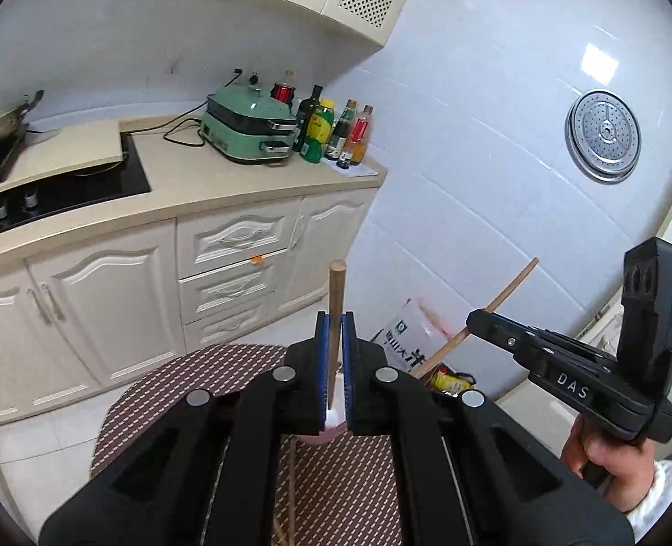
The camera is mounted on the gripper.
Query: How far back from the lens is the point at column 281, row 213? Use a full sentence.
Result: Along the camera's viewing axis, the point at column 281, row 213 is 0.804 m out.
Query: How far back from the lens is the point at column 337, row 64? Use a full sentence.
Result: Along the camera's viewing axis, the point at column 337, row 64 is 1.012 m out.
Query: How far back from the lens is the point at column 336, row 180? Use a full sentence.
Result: Along the camera's viewing axis, the point at column 336, row 180 is 0.890 m out.
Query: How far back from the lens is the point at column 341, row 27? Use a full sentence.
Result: Along the camera's viewing axis, the point at column 341, row 27 is 0.714 m out.
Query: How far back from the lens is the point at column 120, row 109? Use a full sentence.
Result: Along the camera's viewing axis, the point at column 120, row 109 is 0.621 m out.
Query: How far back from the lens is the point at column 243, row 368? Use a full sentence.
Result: Along the camera's viewing axis, the point at column 243, row 368 is 0.418 m out.
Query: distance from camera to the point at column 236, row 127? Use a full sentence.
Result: The depth at the point at column 236, row 127 is 0.675 m.
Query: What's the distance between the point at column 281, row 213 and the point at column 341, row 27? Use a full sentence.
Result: Measured in 3D, the distance from the point at column 281, row 213 to the point at column 341, row 27 is 0.735 m.
